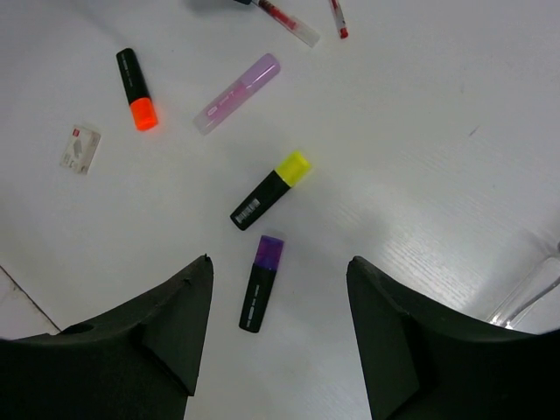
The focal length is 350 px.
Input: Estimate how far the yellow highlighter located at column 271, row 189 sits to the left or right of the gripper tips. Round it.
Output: Left by 1cm
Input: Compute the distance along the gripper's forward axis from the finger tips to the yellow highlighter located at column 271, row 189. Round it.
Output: 18cm
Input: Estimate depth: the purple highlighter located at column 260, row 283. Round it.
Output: 37cm
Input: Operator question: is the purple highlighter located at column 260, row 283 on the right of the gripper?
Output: No
